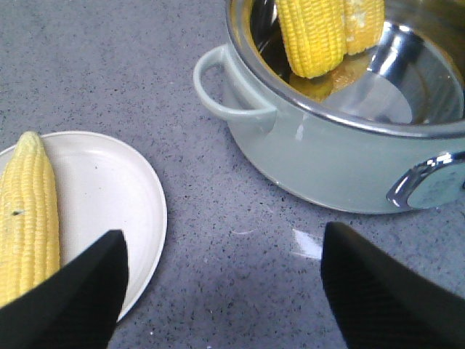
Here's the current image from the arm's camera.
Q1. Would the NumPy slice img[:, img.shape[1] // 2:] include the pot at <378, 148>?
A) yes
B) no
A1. A

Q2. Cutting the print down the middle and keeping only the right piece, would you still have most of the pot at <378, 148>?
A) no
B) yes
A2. B

